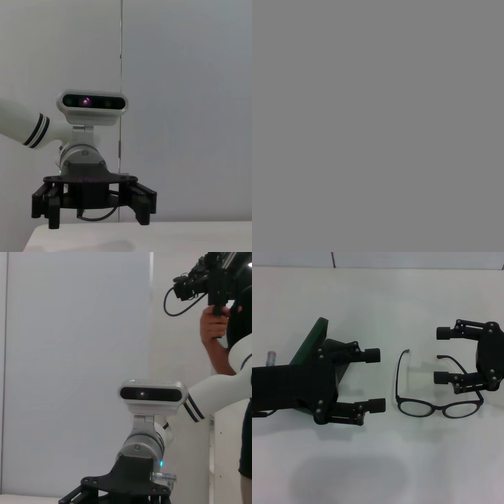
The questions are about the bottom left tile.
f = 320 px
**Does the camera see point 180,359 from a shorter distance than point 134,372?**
nope

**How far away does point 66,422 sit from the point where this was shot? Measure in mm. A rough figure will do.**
It's about 807 millimeters away.

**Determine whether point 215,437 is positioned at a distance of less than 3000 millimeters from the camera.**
yep

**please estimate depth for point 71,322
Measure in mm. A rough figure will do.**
798 millimeters, roughly.

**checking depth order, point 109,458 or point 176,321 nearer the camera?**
point 109,458

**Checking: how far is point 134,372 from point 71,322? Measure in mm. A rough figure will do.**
My estimate is 202 millimeters.

